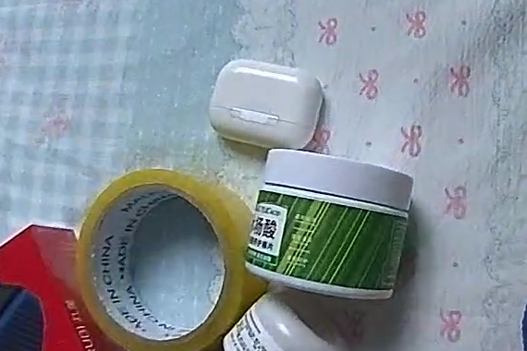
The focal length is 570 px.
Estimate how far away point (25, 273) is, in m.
0.278
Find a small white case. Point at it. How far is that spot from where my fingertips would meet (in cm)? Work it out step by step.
Where the fingertips would meet: pixel (283, 283), depth ≈ 12.9 cm
Small white case: pixel (266, 104), depth ≈ 28.3 cm
Ahead = object depth − fingertip depth = 28.3 − 12.9 = 15.4 cm
Right of the fingertips ≈ -0.7 cm
Down from the fingertips ≈ -4.8 cm
Total distance = √(ahead² + right² + down²) = √(15.4² + (-0.7)² + (-4.8)²) = 16.1 cm
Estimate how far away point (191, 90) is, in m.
0.311
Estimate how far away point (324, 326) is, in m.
0.243
